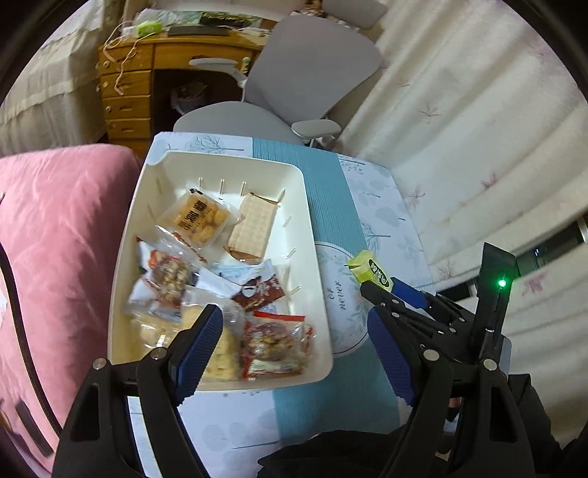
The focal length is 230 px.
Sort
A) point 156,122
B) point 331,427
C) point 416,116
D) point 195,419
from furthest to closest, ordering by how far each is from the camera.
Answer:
point 156,122 > point 416,116 > point 331,427 > point 195,419

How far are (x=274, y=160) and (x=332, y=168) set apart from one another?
151mm

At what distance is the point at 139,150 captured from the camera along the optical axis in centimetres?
110.9

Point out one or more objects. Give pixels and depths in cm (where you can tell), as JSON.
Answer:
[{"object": "orange cracker pack", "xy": [198, 218], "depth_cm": 30.2}, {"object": "pink quilt", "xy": [55, 228]}, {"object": "round printed mat", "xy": [341, 294], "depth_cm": 38.8}, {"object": "beige wafer", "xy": [253, 229], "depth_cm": 36.4}, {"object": "grey office chair", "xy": [294, 81], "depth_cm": 70.2}, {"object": "packet", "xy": [369, 268], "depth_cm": 27.2}]

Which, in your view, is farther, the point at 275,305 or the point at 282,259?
the point at 282,259

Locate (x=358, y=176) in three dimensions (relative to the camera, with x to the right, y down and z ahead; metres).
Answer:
(0.175, -0.195, 0.567)

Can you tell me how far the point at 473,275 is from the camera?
0.40 m

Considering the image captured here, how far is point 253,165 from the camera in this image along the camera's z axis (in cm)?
34.5

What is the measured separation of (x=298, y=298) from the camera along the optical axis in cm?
32.4

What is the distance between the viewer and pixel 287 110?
80.2 cm

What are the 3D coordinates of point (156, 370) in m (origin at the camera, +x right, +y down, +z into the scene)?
(-0.051, 0.045, 0.064)

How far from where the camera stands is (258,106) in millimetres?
877

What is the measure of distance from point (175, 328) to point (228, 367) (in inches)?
2.83

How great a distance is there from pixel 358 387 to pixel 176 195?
45.2 centimetres

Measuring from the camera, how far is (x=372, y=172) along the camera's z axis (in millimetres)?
605

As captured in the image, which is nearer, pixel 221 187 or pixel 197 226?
pixel 197 226

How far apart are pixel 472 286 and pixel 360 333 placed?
12.98 inches

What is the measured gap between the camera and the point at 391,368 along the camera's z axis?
7.9 centimetres
